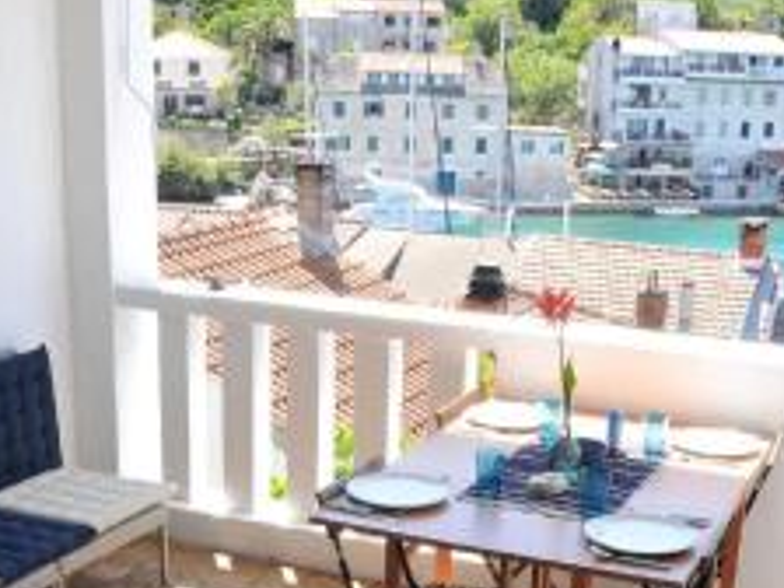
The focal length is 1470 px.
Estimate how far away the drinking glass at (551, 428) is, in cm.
471.5
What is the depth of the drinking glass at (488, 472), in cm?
438.1
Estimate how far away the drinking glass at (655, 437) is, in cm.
465.6
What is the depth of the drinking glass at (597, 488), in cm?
431.6
